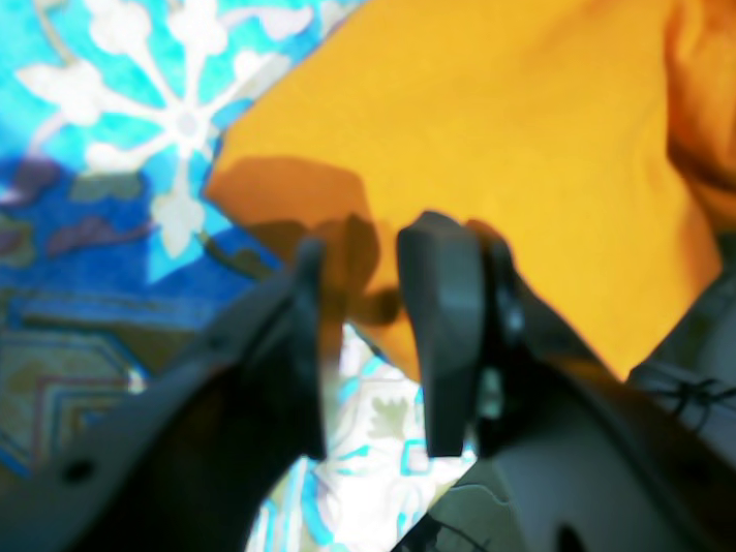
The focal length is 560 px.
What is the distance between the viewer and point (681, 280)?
0.714 feet

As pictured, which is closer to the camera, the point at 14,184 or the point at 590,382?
the point at 590,382

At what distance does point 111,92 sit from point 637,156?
166mm

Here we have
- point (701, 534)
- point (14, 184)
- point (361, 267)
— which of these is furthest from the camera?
point (361, 267)

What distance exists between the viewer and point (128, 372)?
0.143 m

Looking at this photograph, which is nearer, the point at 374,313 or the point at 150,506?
the point at 150,506

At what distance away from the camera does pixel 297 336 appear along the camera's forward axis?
85mm

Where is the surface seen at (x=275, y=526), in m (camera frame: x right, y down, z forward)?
(-0.029, 0.079, 0.175)

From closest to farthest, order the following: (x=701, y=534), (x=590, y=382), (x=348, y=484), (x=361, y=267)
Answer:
(x=701, y=534) < (x=590, y=382) < (x=361, y=267) < (x=348, y=484)

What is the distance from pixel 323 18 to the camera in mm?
148

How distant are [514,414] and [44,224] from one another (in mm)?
108

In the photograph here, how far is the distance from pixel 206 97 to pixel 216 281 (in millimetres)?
45

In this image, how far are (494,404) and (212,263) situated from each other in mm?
87

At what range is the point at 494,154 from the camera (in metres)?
0.165

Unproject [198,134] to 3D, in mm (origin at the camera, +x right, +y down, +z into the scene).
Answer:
(-40, -34, 140)

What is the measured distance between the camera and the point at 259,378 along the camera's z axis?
0.083 meters

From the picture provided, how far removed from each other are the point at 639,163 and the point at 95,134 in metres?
0.171

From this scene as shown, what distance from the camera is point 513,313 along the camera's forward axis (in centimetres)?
8.4

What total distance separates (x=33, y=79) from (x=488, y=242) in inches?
3.95

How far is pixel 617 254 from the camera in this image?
0.616ft

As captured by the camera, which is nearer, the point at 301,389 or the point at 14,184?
the point at 301,389

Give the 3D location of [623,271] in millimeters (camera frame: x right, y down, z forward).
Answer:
(91, -2, 194)

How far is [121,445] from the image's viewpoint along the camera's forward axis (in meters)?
0.064
